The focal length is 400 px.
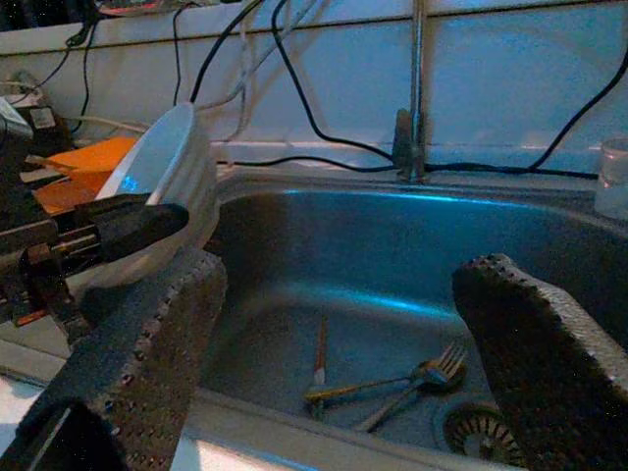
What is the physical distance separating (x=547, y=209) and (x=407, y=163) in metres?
0.165

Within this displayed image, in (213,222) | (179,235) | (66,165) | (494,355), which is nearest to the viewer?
(494,355)

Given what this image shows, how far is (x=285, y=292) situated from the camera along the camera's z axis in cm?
56.3

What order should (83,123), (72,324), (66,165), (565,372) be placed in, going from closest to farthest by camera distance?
(565,372), (72,324), (66,165), (83,123)

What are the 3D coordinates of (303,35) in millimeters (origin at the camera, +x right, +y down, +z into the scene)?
(-12, -258, 525)

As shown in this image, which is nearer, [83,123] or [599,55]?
[599,55]

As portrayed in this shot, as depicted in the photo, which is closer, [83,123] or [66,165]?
[66,165]

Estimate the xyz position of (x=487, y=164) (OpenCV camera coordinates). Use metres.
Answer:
(0.232, -0.087, 0.524)

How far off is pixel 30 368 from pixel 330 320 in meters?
0.358

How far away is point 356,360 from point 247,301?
0.554 ft

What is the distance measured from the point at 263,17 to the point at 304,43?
0.068 metres

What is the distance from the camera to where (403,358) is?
0.466 meters

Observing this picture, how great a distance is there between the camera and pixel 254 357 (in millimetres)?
489

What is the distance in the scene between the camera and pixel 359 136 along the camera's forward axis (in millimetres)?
568

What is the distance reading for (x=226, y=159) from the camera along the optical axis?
25.90 inches

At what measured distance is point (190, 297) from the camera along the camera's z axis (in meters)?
0.080

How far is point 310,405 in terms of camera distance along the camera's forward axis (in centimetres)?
42.2

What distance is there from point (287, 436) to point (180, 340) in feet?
0.430

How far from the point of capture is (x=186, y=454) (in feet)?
0.583

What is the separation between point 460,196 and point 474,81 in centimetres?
15.3

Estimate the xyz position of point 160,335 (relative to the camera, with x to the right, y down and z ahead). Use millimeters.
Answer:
(-26, 18, 66)

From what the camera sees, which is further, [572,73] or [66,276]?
[572,73]

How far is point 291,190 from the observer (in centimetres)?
53.4
